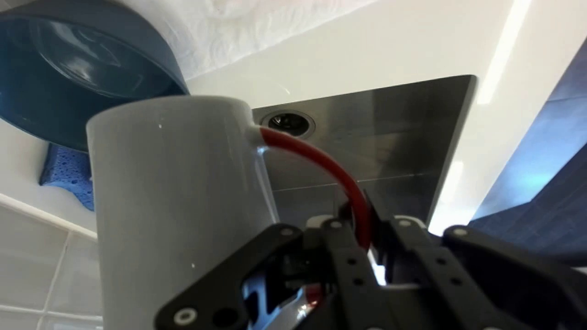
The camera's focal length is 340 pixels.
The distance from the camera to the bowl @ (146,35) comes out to 27 cm.
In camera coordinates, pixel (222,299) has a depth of 9 cm.
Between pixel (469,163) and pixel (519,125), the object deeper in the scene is pixel (469,163).
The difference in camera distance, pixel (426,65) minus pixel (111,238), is 21 cm.
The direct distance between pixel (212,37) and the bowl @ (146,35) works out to 6 cm.
